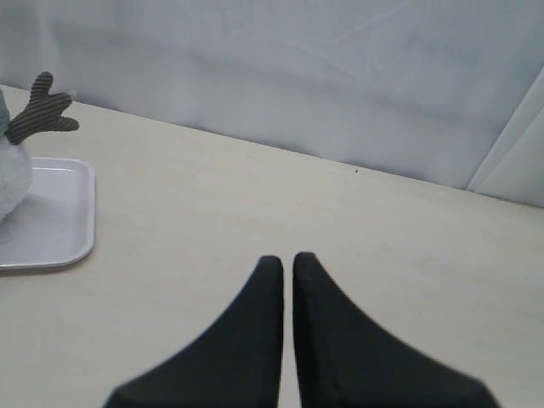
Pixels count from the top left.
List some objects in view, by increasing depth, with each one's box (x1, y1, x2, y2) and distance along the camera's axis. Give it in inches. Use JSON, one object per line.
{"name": "snowman plush toy", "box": [0, 72, 79, 222], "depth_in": 14.9}
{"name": "white plastic tray", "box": [0, 158, 95, 269], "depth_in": 16.5}

